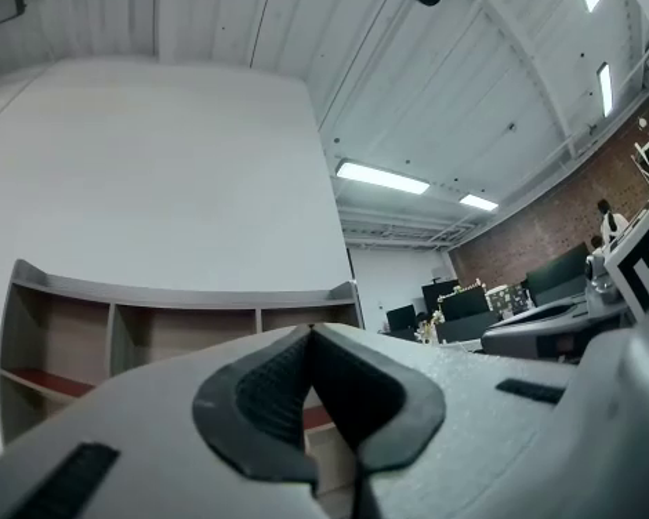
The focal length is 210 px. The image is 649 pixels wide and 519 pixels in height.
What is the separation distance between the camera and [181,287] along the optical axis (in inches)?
19.41

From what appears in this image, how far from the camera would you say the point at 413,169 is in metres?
2.535

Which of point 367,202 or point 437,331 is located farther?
point 367,202

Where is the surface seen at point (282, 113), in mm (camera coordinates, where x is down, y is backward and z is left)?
(-791, -946, 222)

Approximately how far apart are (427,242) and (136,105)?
5.427 meters

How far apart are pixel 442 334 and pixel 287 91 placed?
118.67 inches

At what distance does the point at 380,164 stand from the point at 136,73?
2511 millimetres

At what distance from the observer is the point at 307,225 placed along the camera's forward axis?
29.27 inches

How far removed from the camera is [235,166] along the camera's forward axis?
0.696 m

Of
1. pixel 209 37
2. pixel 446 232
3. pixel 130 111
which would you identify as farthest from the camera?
pixel 446 232

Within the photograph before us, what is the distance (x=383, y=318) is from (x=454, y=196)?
2581 millimetres

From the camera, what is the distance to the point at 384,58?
1153 millimetres

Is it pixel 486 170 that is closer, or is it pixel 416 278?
pixel 486 170

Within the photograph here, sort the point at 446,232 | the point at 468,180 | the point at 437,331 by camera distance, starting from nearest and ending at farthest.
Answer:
1. the point at 437,331
2. the point at 468,180
3. the point at 446,232

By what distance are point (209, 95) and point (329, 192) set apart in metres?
0.830

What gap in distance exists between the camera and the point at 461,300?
2282mm

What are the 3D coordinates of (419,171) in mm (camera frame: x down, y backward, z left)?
(-1168, -2607, -1335)

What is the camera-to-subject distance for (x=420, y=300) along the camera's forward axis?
4.581 metres

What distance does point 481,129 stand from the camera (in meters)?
1.940

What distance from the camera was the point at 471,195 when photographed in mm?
2791

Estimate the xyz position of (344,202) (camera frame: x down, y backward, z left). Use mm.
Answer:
(-830, -2957, -301)

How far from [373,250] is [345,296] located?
4.094 meters

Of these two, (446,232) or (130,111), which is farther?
(446,232)
